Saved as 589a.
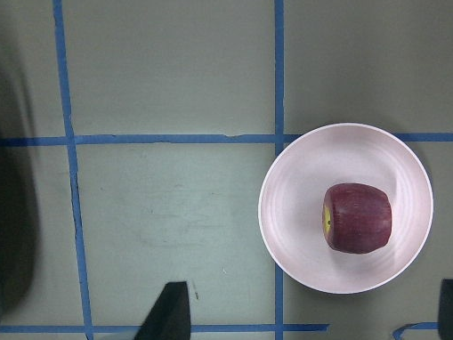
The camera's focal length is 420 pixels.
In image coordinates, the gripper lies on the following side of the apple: left.
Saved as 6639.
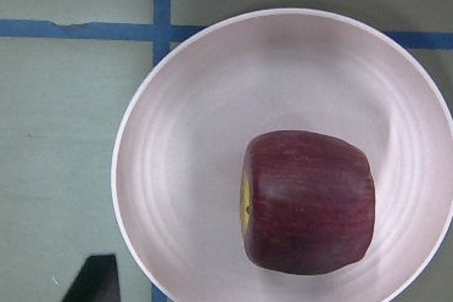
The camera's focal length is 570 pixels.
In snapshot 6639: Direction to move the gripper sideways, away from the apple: left.
